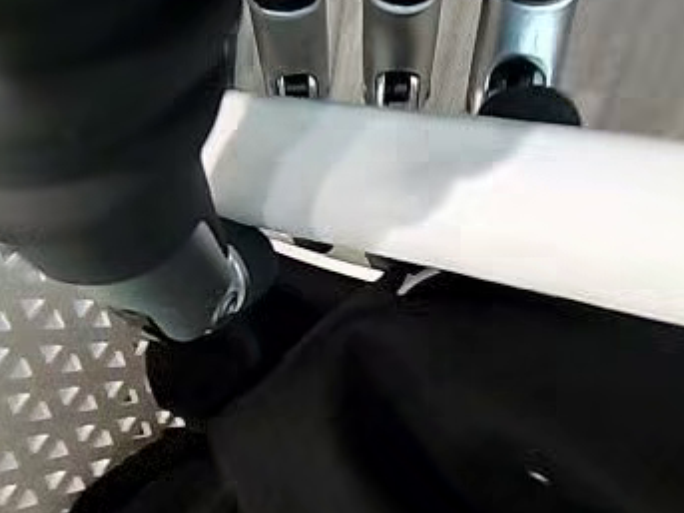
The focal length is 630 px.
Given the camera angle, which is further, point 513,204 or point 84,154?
point 513,204

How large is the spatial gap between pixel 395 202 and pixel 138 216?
38 mm

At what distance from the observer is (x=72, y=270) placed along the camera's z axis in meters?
0.07

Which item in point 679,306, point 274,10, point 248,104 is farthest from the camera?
point 274,10

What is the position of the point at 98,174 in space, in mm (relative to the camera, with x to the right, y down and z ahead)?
(-23, -8, 61)

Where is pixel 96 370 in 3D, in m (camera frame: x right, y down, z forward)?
(-0.065, 0.030, 0.165)

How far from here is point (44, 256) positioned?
2.76 inches

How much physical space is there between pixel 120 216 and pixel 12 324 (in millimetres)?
97

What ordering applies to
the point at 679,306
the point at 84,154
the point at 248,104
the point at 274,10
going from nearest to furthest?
the point at 84,154, the point at 679,306, the point at 248,104, the point at 274,10

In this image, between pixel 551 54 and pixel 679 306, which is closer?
pixel 679 306

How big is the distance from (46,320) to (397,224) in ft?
0.33

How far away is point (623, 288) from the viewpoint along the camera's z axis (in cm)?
8.1

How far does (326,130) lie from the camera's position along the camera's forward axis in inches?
3.81

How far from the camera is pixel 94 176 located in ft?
0.20

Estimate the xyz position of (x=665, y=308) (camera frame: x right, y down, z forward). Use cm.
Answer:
(4.1, 0.7, 8.0)

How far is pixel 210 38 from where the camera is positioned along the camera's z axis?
0.202 ft

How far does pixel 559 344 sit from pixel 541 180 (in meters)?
0.03

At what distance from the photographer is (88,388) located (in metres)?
0.16

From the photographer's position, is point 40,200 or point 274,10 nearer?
point 40,200

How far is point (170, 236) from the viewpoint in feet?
0.25

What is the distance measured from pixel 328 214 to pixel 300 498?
0.05m

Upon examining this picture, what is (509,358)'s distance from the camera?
0.338 feet
